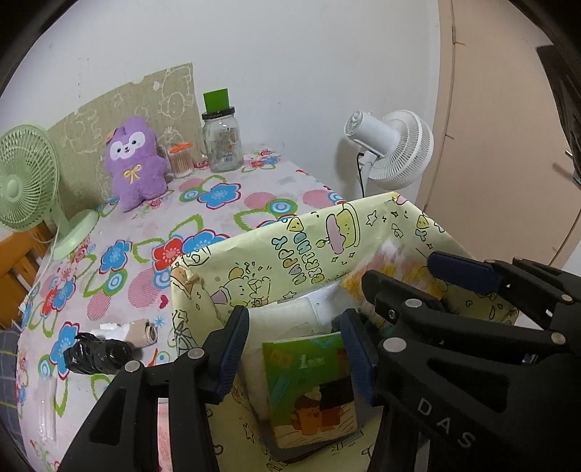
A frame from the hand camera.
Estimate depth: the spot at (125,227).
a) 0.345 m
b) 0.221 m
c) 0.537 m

a

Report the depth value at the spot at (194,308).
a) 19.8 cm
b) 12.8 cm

b

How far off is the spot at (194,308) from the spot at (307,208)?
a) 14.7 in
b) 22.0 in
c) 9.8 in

c

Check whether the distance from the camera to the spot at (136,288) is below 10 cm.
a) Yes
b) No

b

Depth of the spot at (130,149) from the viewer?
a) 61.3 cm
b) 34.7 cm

b

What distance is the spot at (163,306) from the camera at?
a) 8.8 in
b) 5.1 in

a

